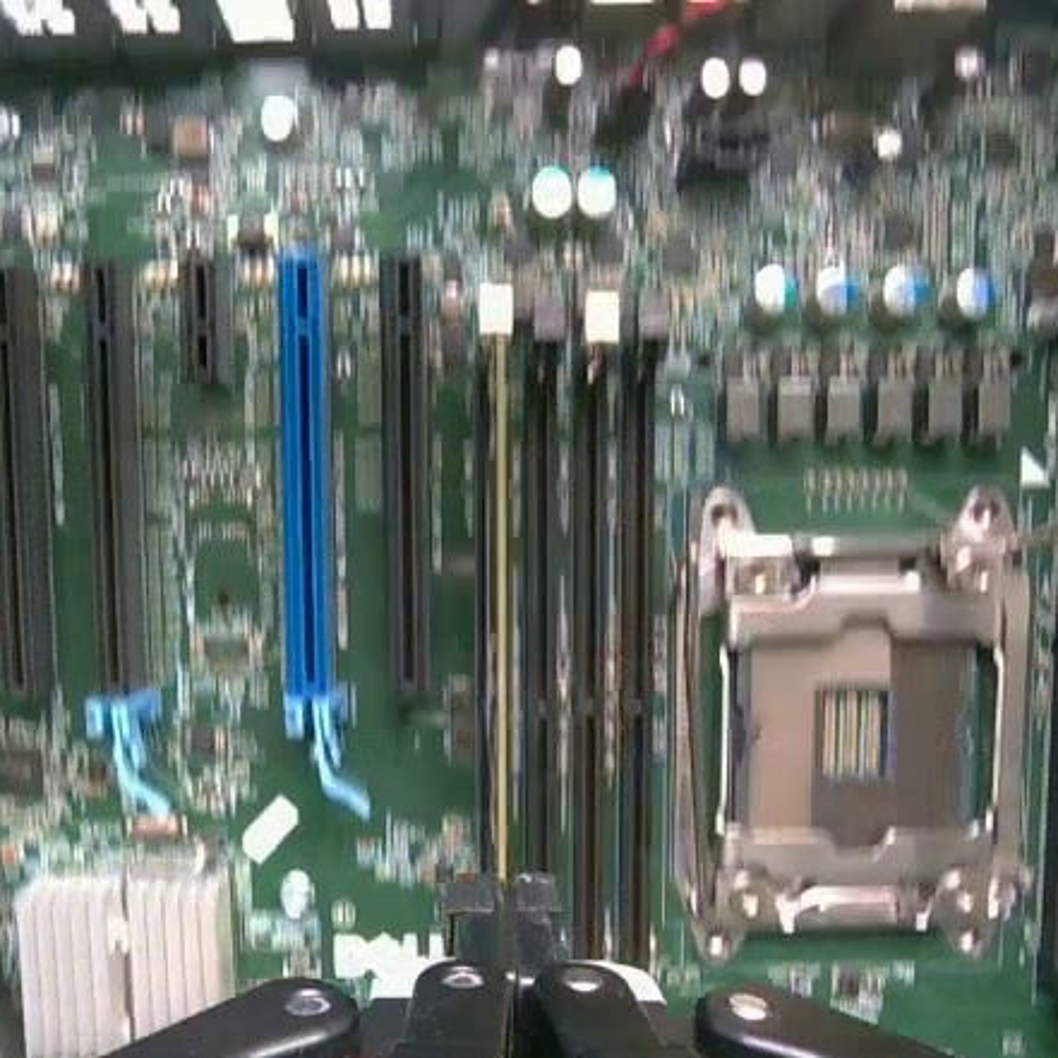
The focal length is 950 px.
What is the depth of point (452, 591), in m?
0.204
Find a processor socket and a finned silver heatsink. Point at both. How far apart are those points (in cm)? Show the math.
Processor socket: pixel (855, 802), depth ≈ 20.4 cm
Finned silver heatsink: pixel (125, 953), depth ≈ 20.3 cm
Gap across the image ≈ 16.1 cm
Depth gap = 20.4 - 20.3 = 0.1 cm
Straight-line distance = sqrt(gap across the image^2 + depth gap^2) = sqrt(16.1^2 + 0.1^2) = 16.1 cm
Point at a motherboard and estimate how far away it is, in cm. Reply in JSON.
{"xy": [514, 457], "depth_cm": 20.0}
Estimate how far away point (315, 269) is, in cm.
19.1
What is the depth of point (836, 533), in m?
0.202
